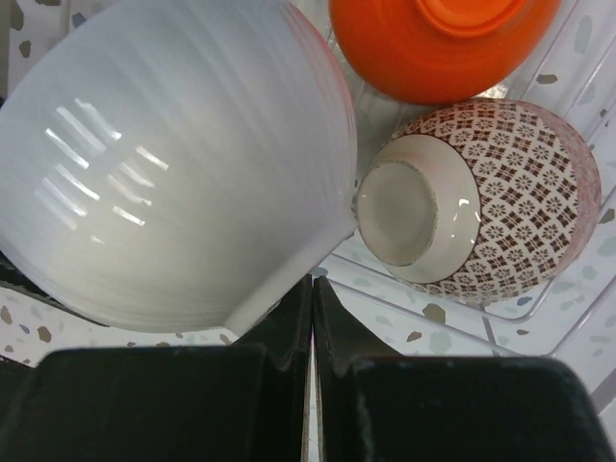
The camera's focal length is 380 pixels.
Does the brown-patterned white bowl at pixel (479, 197) stretch wider than 6 centimeters? (yes/no) Yes.
please estimate depth for the orange bowl at pixel (426, 52) 16 centimeters.
distance from camera to the brown-patterned white bowl at pixel (479, 197)? 16 centimeters.
